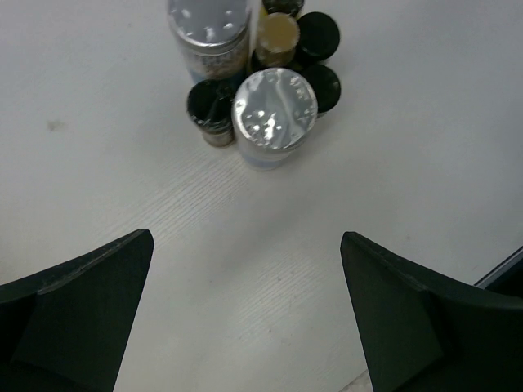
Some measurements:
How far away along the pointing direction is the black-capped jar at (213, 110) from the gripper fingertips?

around 13.8 centimeters

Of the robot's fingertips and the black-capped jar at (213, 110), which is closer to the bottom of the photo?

the robot's fingertips

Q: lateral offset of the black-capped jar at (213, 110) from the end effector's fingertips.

left: 3.1 centimeters

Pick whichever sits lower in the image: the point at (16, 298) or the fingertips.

the point at (16, 298)

